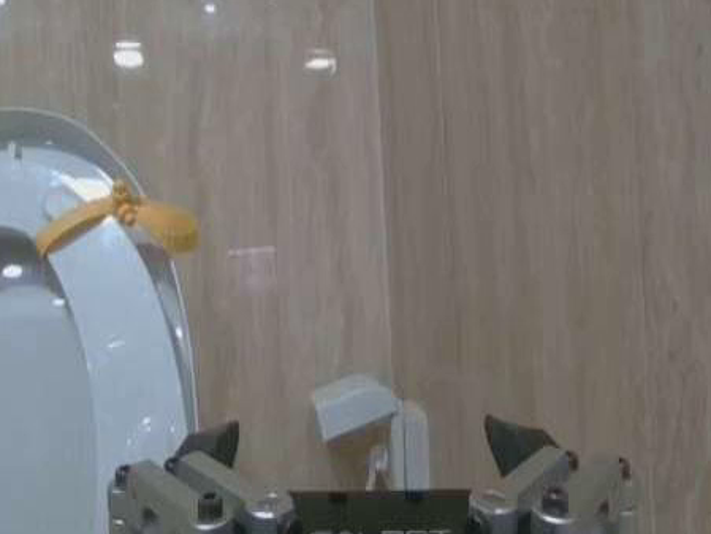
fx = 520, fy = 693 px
Prompt: Measured from the camera, is the spot at column 287, row 108 farther than the spot at column 460, row 306?
Response: Yes

Prompt: Measured from the camera, is the spot at column 347, row 290 farther than the spot at column 474, row 461?
Response: Yes

Prompt: Measured from the camera, is the spot at column 27, row 92 farther than the spot at column 56, row 336?
Response: Yes

Prompt: Need depth of the spot at column 105, row 403 from the camera. Reply in plain English.
Response: Seen from the camera, the spot at column 105, row 403 lies at a depth of 44.7 cm.

Prompt: What is the direct line distance between the spot at column 460, row 306 and the spot at column 27, row 92? Reply in plain English.
Response: A straight line from the spot at column 460, row 306 to the spot at column 27, row 92 would be 67.6 cm long.

Prompt: What distance is there between the spot at column 56, row 336 and the spot at column 347, row 290? Reply in plain English.
Response: Going straight from the spot at column 56, row 336 to the spot at column 347, row 290 covers 44.7 cm.

